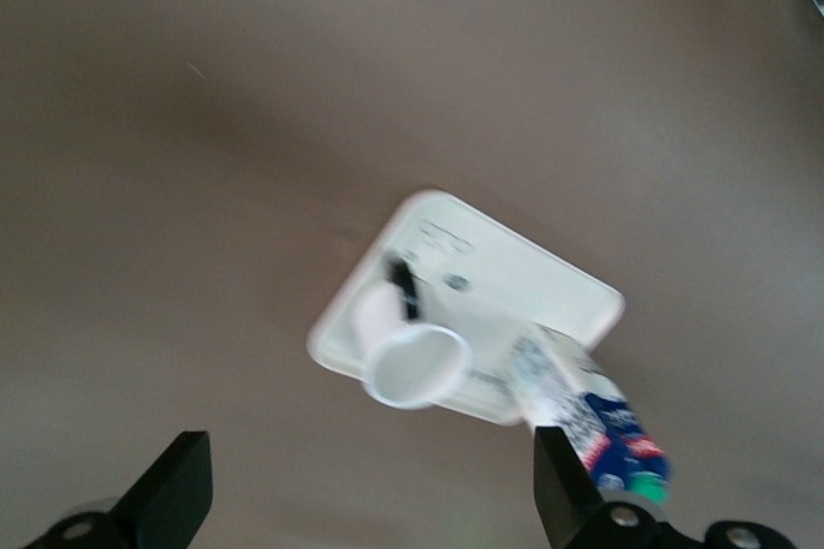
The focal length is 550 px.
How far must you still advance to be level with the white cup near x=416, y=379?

The remaining forward travel before the fingers are even with the white cup near x=416, y=379 is 0.327m.

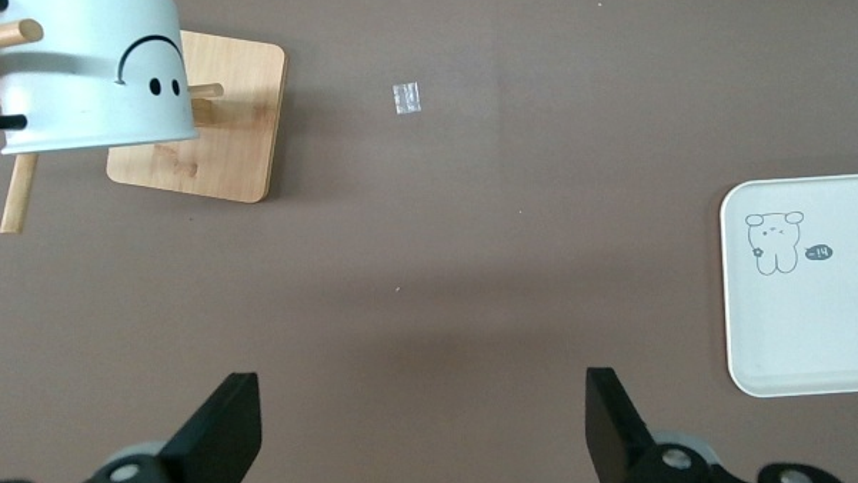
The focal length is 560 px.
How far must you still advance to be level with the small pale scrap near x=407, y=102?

The remaining forward travel before the fingers are even with the small pale scrap near x=407, y=102 is 0.406m.

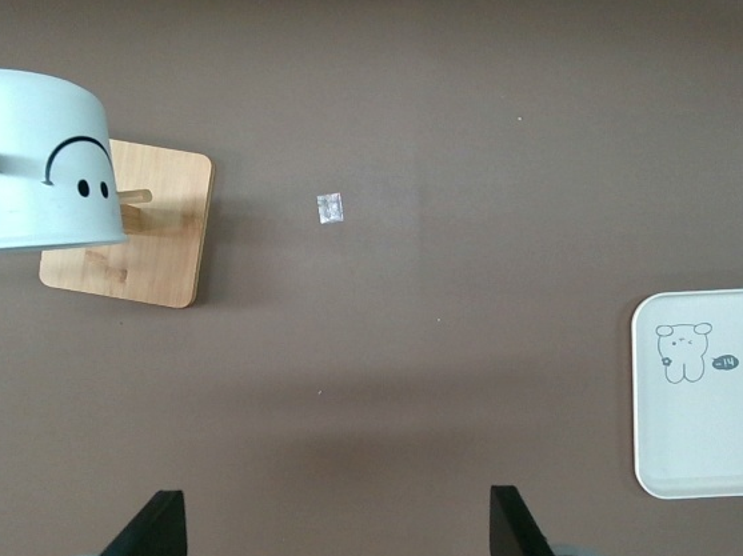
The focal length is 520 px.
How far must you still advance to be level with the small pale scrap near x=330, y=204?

The remaining forward travel before the fingers are even with the small pale scrap near x=330, y=204 is 0.387m.

